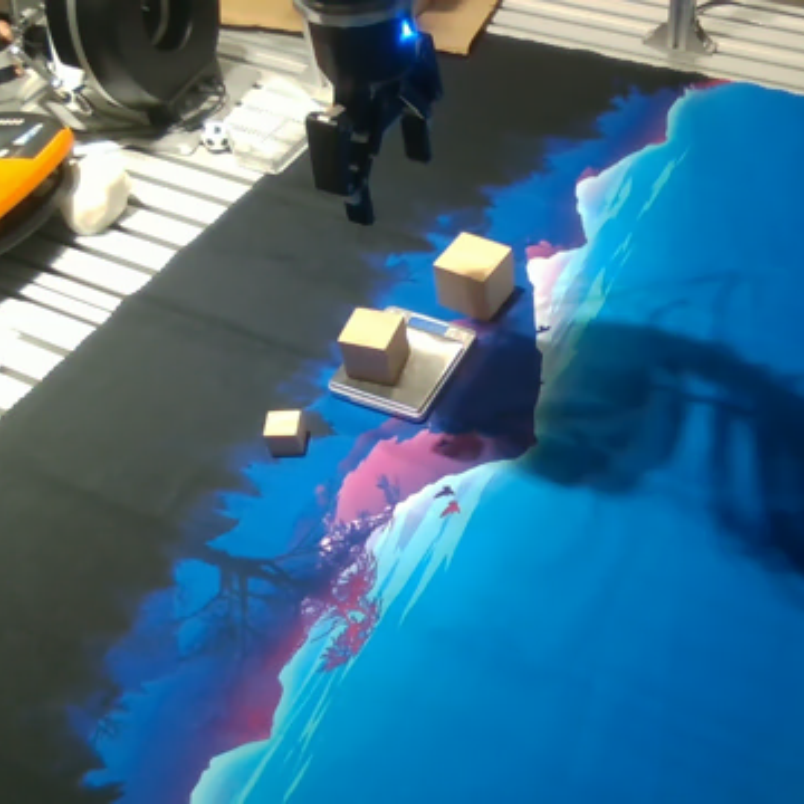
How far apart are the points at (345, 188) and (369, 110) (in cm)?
6.0
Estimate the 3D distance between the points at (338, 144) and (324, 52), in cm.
6.3
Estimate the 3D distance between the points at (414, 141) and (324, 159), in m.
0.127
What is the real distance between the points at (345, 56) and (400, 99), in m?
0.081
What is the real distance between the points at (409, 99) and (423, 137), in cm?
5.7
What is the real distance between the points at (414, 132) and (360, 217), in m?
0.099
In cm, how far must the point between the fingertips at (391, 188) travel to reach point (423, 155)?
4.4
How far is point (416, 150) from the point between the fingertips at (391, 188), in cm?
4.4
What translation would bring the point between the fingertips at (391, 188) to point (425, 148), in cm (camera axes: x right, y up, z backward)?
2.6, 3.6, -1.2
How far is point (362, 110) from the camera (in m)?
0.746
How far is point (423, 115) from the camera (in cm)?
82.4
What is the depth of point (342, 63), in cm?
71.7
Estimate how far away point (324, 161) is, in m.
0.744
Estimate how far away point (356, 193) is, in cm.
77.9
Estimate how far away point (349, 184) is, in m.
0.756
